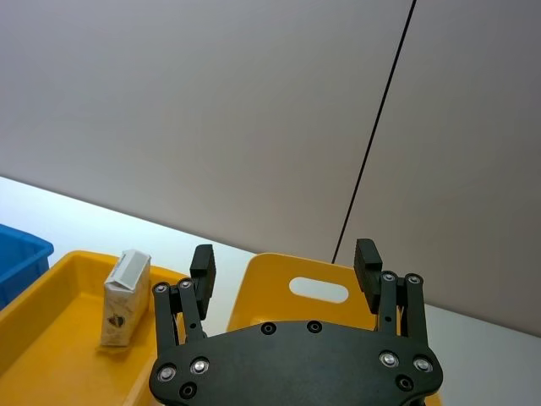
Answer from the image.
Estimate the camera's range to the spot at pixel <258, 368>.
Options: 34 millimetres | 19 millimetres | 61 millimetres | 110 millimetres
110 millimetres
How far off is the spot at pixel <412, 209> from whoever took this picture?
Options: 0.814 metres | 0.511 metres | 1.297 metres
0.511 metres
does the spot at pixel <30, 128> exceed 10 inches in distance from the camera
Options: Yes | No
Yes
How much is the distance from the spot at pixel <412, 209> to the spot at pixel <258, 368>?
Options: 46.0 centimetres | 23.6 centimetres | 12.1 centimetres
46.0 centimetres
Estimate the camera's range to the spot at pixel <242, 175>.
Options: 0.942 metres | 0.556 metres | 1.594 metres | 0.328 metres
0.556 metres
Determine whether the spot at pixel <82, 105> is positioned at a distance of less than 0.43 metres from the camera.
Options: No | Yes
No
